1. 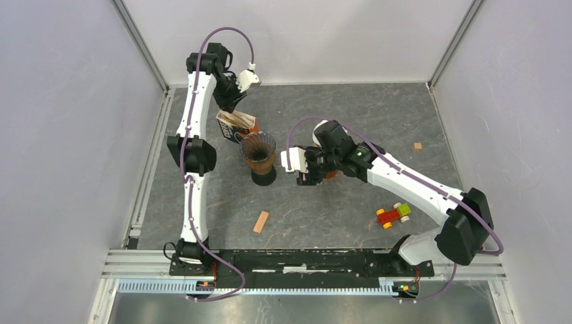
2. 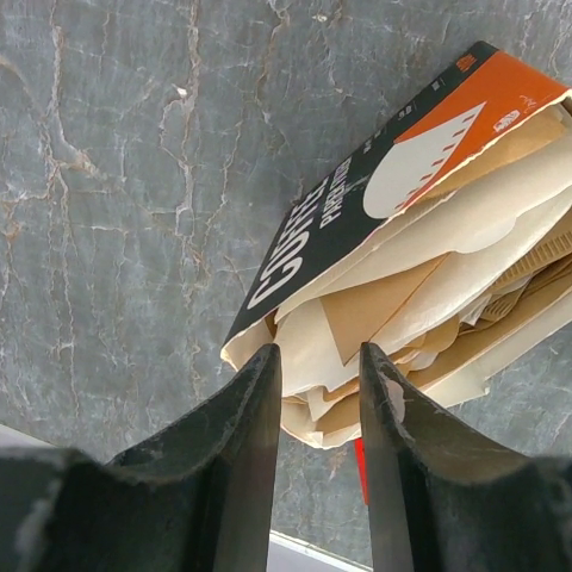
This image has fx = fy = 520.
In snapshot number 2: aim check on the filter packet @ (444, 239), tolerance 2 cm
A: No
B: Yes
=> A
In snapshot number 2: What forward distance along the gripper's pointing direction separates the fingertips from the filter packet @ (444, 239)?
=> 2.4 cm
